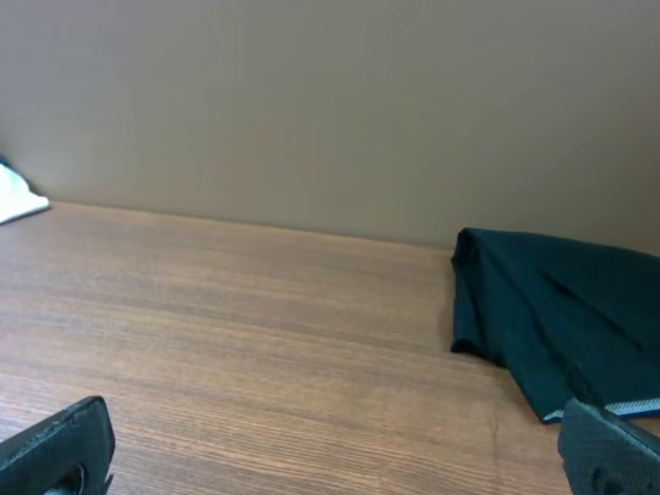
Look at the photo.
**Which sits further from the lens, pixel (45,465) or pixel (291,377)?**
pixel (291,377)

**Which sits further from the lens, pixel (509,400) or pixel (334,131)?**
pixel (334,131)

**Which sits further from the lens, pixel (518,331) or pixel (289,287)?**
pixel (289,287)

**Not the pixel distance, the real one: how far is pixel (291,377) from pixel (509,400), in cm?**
17.6

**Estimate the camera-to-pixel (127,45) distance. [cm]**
57.9

